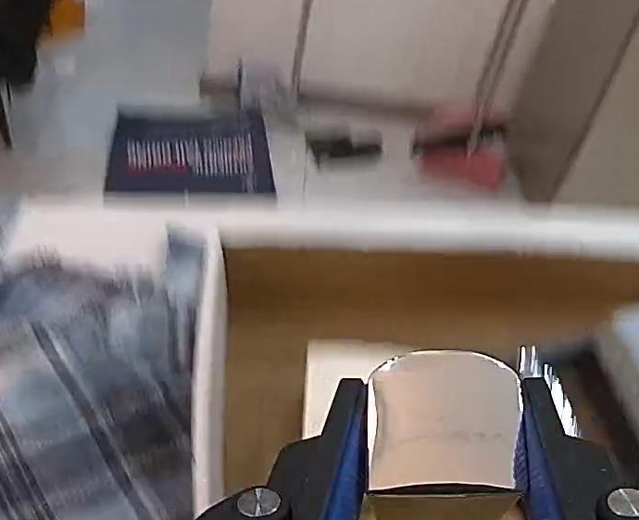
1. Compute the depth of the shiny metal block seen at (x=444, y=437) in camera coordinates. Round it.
Along the camera's viewing axis, the shiny metal block seen at (x=444, y=437) is 0.10 m out.
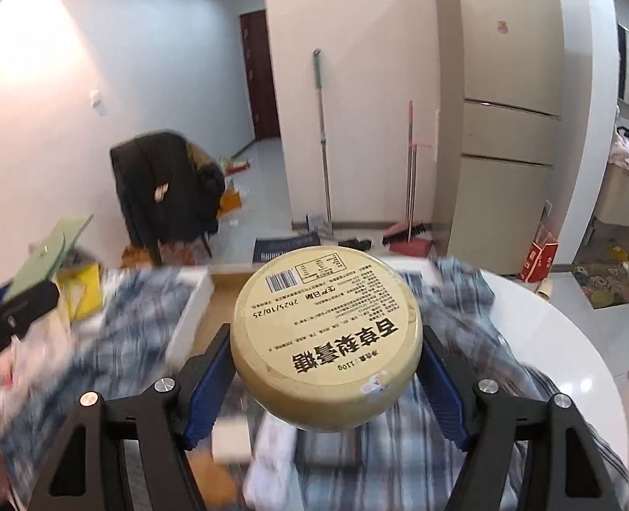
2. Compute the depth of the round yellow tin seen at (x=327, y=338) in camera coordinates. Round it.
Along the camera's viewing axis, the round yellow tin seen at (x=327, y=338) is 0.09 m out.
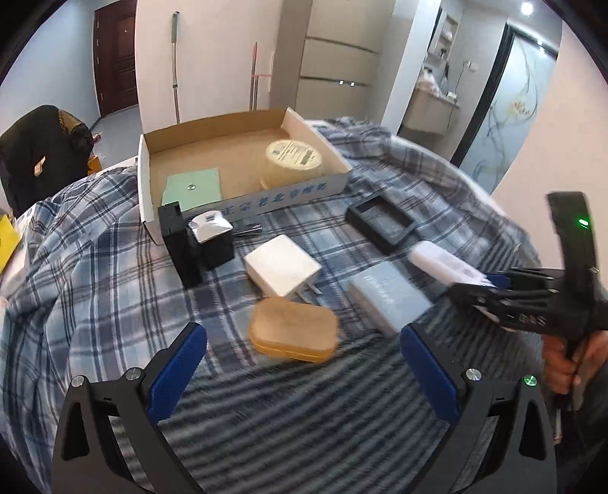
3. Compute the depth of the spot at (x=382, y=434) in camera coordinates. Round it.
Along the camera's viewing axis, the spot at (x=382, y=434) is 0.11 m out.
